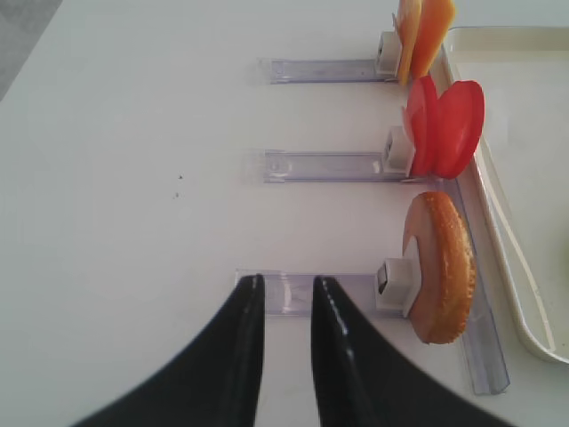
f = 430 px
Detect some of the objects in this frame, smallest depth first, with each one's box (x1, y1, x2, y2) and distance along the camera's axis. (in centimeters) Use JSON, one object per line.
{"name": "brown toy patty", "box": [403, 191, 476, 343], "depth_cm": 24.7}
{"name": "white plastic block", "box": [376, 238, 422, 317], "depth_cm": 29.0}
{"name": "red toy tomato slice", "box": [434, 81, 485, 179], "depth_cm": 33.7}
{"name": "red toy tomato slice", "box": [405, 76, 438, 176], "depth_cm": 33.9}
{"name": "white plastic block", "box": [384, 126, 415, 176], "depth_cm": 37.0}
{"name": "orange toy cheese slice", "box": [411, 0, 455, 78], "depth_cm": 39.4}
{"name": "beige tray", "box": [444, 28, 569, 363], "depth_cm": 40.5}
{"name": "orange toy cheese slice", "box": [397, 0, 422, 85], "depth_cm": 41.3}
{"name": "white plastic block", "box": [376, 31, 402, 77], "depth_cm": 45.7}

